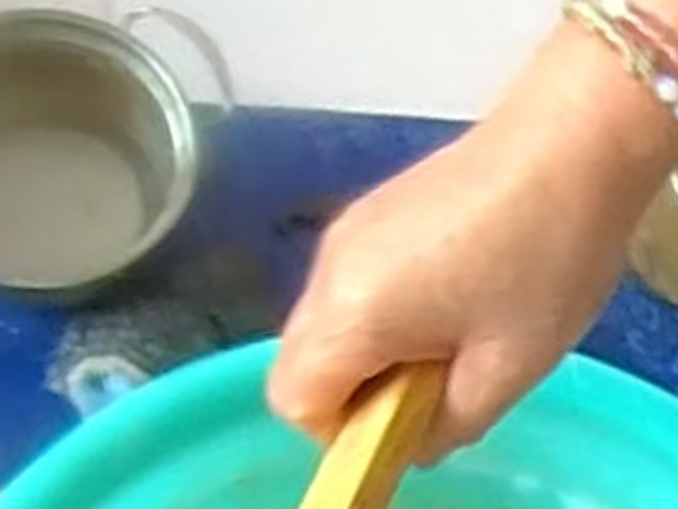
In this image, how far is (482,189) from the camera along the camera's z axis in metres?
0.38

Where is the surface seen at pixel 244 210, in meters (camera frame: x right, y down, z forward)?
(-0.052, -0.024, 0.768)

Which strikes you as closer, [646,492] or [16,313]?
[646,492]

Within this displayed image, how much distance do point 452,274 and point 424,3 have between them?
1237 mm

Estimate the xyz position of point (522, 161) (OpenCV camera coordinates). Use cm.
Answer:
(4.9, -2.5, 38.2)

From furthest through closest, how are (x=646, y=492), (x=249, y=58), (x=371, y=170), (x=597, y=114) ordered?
(x=249, y=58)
(x=371, y=170)
(x=646, y=492)
(x=597, y=114)

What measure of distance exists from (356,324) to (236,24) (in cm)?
123.4

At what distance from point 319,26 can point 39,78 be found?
865 mm

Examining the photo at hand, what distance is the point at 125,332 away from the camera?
0.71m

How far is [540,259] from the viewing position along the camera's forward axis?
371mm

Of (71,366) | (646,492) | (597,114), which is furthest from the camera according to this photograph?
(71,366)

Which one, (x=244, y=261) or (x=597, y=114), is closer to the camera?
(x=597, y=114)

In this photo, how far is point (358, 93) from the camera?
1.62 meters

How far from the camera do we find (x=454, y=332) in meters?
0.38

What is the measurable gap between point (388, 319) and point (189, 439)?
217 millimetres

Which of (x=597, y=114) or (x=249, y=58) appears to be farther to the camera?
(x=249, y=58)

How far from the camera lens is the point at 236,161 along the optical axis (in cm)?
77.1

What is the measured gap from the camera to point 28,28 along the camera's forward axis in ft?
2.33

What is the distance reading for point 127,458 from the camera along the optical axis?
552mm

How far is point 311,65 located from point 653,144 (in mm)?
1267

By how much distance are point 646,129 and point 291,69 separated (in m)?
1.27

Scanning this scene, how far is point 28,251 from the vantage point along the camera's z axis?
2.492 feet

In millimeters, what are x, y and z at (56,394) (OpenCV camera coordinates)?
(-146, 72, 711)
